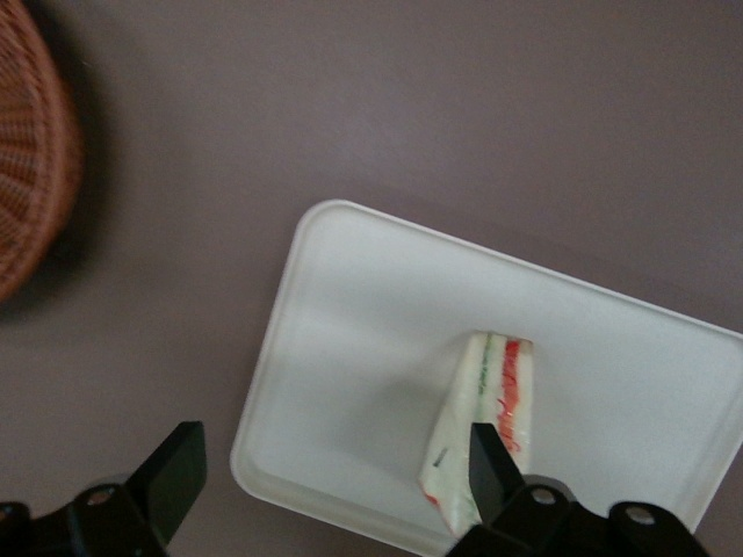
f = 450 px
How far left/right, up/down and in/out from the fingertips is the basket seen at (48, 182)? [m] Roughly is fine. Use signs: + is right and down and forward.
-0.21, -0.10, +0.16
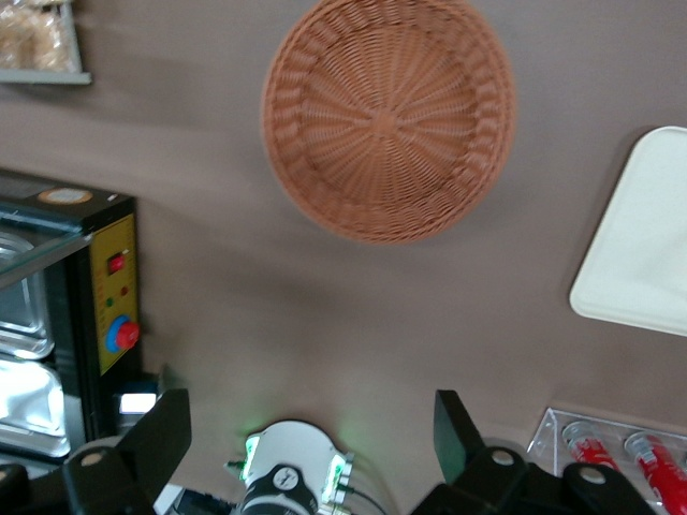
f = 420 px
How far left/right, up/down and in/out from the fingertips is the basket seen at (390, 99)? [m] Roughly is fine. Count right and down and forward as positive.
+0.07, -0.19, +0.39
